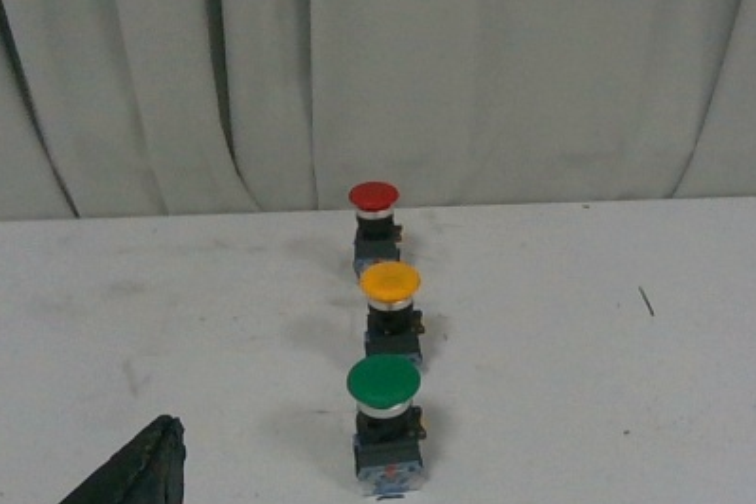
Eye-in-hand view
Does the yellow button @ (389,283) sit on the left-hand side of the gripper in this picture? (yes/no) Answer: Yes
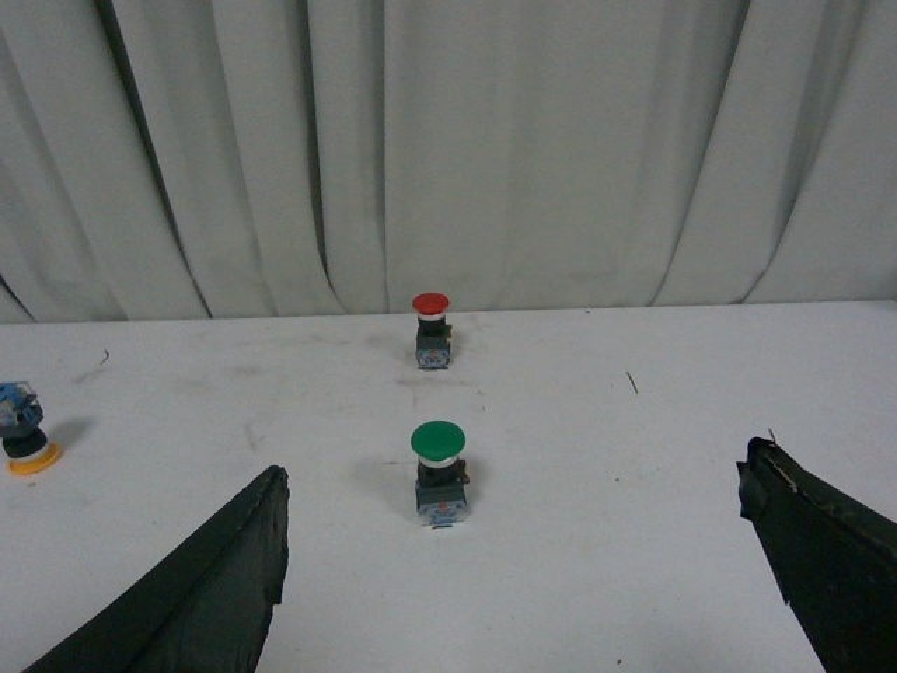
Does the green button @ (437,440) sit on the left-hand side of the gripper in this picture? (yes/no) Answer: Yes
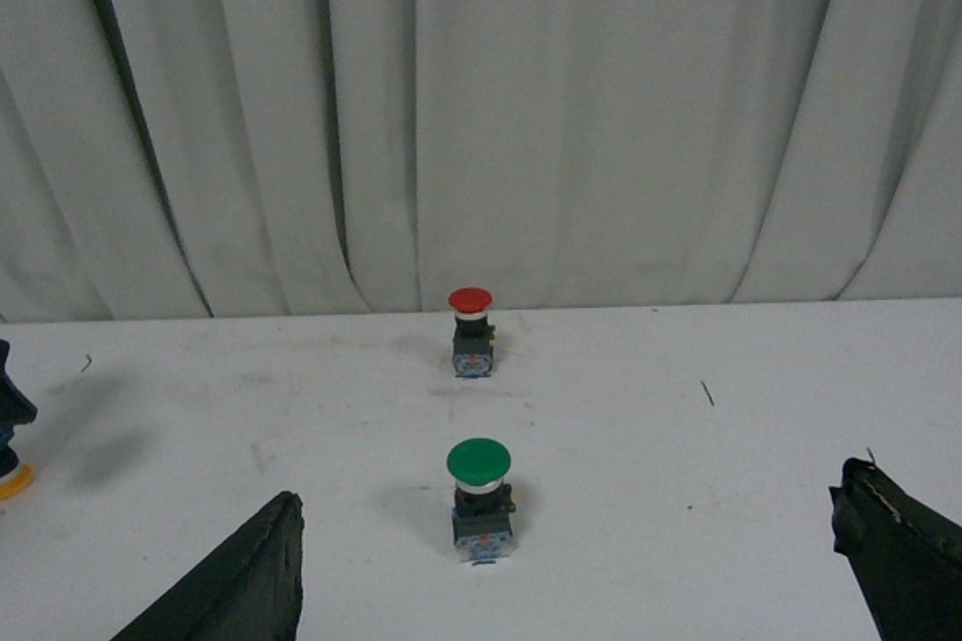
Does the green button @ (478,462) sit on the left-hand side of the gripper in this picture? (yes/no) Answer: Yes
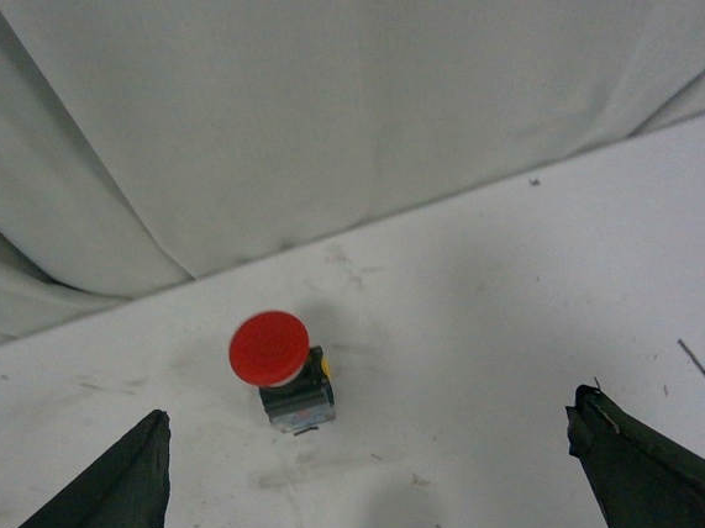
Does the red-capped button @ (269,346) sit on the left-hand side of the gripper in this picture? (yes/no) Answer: Yes
